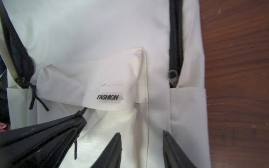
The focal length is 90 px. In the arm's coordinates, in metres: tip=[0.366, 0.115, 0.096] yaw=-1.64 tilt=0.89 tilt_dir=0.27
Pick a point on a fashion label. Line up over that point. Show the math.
Fashion label: at (110, 96)
Where the gripper would land: (147, 131)
Error right in the picture ≈ -0.038 m
Error up in the picture ≈ 0.042 m
Picture right, in the arm's axes = (cos(yaw), sin(yaw)) = (cos(-1.64), sin(-1.64)) = (-0.069, -0.998)
Picture up, in the arm's axes = (-sin(yaw), cos(yaw)) = (0.998, -0.069)
Move = error right · picture right + error up · picture up = -0.038 · (-0.069, -0.998) + 0.042 · (0.998, -0.069) = (0.045, 0.035) m
New position = tip + move = (0.366, 0.115) + (0.045, 0.035) = (0.411, 0.150) m
Length of the move = √(0.045² + 0.035²) = 0.057 m
Lined up to begin with (within 0.02 m)? 0.057 ≥ 0.02, so no
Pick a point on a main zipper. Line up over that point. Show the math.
Main zipper: at (175, 50)
Where the gripper would land: (147, 131)
Error right in the picture ≈ 0.049 m
Error up in the picture ≈ 0.085 m
Picture right, in the arm's axes = (cos(yaw), sin(yaw)) = (cos(-1.64), sin(-1.64)) = (-0.069, -0.998)
Picture up, in the arm's axes = (-sin(yaw), cos(yaw)) = (0.998, -0.069)
Move = error right · picture right + error up · picture up = 0.049 · (-0.069, -0.998) + 0.085 · (0.998, -0.069) = (0.081, -0.055) m
New position = tip + move = (0.366, 0.115) + (0.081, -0.055) = (0.447, 0.060) m
Length of the move = √(0.081² + (-0.055)²) = 0.098 m
Lined up to begin with (within 0.02 m)? 0.098 ≥ 0.02, so no
